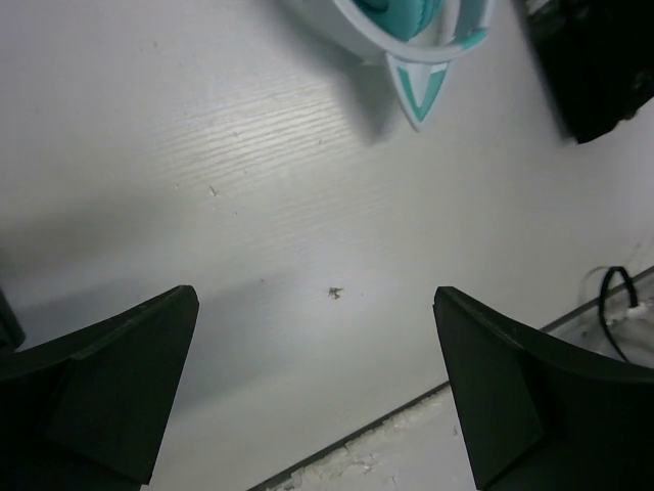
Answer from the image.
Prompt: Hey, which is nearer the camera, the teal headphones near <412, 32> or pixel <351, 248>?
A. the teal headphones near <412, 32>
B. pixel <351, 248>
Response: A

